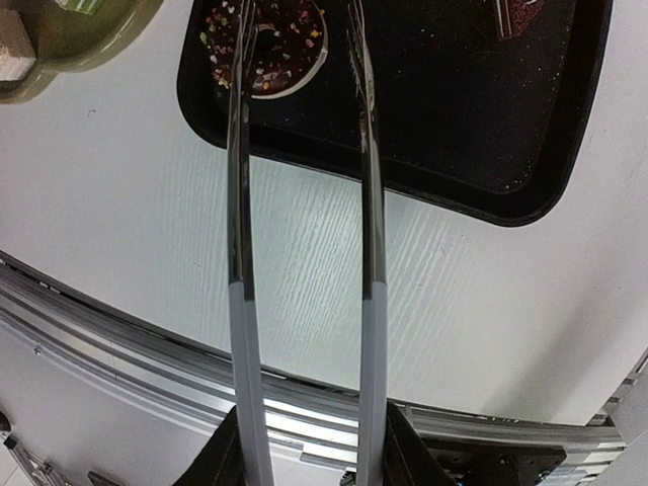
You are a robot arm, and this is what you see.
Operator: the depth at pixel (315, 461) in inches?
Robot: 12
Operator: Pixel (489, 452) — depth in inches?
Robot: 11
Operator: Estimate how far from the lens pixel (400, 428) is. Give it in inches.
Robot: 3
Operator: Estimate the camera's range to pixel (337, 422). Give it in inches.
Robot: 11
Operator: Tell me the distance between the camera and pixel (170, 396). Give it in inches.
Robot: 12
Operator: Is pixel (58, 239) less than 6 inches out from the lens? Yes or no?
Robot: no
